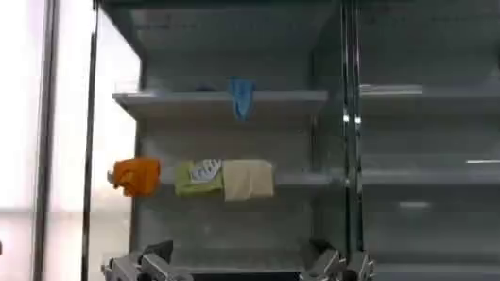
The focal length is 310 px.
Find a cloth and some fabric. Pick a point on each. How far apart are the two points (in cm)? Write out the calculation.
Cloth: at (248, 173), depth: about 121.6 cm
Fabric: at (198, 174), depth: about 122.6 cm
Offset in the image plane: about 19.5 cm
Depth offset = 122.6 - 121.6 = 1.0 cm
Straight-line distance = sqrt(offset in the image plane^2 + depth offset^2) = sqrt(19.5^2 + 1.0^2) = 19.5 cm
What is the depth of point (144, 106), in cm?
135.5
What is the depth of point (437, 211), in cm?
148.1
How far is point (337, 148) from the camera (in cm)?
116.2
